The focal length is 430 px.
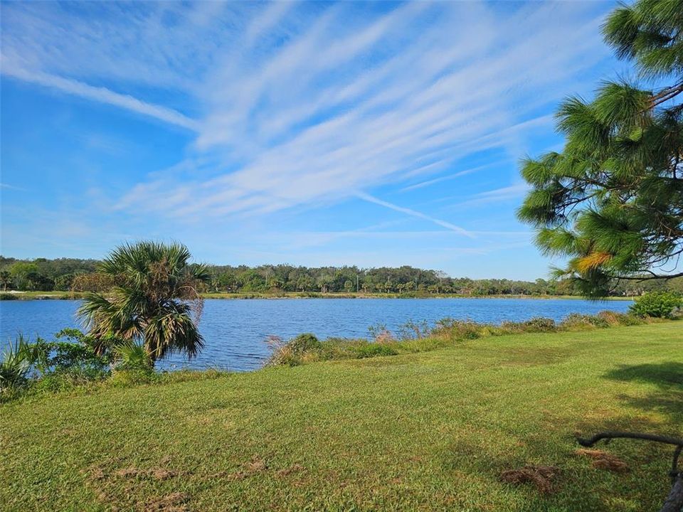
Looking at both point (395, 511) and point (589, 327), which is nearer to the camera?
point (395, 511)

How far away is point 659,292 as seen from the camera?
27.0 meters

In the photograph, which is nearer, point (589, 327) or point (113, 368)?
point (113, 368)

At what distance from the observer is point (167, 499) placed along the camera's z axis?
3.40 m

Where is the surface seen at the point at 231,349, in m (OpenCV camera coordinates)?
(-4.49, 3.82, 17.36)

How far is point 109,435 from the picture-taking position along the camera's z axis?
4945mm

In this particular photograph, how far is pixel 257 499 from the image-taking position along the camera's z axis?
137 inches

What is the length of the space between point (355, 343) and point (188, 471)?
1061 centimetres

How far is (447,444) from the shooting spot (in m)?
4.86

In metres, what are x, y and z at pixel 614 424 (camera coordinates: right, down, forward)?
(3.62, 2.24, 5.64)

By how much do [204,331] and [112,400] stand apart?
17431mm

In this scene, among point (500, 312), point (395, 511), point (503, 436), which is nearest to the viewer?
point (395, 511)

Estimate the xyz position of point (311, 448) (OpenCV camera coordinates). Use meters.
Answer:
(-0.33, 2.10, 4.64)

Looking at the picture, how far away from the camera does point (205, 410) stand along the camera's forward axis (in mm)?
6152

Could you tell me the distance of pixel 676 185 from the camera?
349 cm

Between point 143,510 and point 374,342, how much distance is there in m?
11.9

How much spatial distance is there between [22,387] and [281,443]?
5025 mm

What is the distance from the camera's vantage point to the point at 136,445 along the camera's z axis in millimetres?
4617

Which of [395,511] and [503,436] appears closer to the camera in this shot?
[395,511]

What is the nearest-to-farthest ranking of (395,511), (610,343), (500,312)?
(395,511)
(610,343)
(500,312)

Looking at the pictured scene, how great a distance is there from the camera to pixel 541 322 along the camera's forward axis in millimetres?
20000

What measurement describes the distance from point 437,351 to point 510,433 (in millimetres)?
8104

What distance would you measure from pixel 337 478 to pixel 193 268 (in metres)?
8.11
